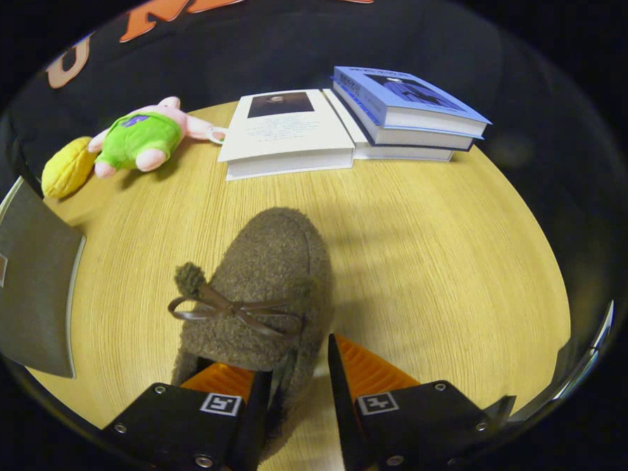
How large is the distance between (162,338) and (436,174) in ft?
1.302

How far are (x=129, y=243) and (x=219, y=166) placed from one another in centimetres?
17.5

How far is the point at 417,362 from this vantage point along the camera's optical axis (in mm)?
157

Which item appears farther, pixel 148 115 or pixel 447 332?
pixel 148 115

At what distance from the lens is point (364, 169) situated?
0.920 ft

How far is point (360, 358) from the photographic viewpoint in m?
0.105

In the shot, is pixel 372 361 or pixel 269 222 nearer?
pixel 372 361

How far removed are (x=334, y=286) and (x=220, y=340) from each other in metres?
0.121

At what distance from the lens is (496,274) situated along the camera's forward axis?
0.194 metres

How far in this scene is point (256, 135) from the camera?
278mm

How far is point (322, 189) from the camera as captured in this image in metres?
0.262

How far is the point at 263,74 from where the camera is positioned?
435 mm

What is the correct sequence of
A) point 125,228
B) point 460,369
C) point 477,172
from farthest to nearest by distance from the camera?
1. point 477,172
2. point 125,228
3. point 460,369

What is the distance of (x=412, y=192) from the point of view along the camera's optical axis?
25.8cm

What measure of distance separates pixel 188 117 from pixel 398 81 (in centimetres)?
35.3

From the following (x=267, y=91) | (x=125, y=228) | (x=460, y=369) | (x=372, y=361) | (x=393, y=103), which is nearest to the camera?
(x=372, y=361)

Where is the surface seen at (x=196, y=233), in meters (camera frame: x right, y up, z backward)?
(-0.131, 0.004, -0.233)

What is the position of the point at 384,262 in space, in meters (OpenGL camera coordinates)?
(0.066, -0.029, -0.209)

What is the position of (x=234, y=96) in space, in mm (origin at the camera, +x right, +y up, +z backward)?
(-200, 421, -476)

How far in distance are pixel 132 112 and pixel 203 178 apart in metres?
0.194

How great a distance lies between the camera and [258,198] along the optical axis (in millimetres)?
256

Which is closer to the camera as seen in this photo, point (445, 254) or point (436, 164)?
point (445, 254)

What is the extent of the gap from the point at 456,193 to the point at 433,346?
0.708ft
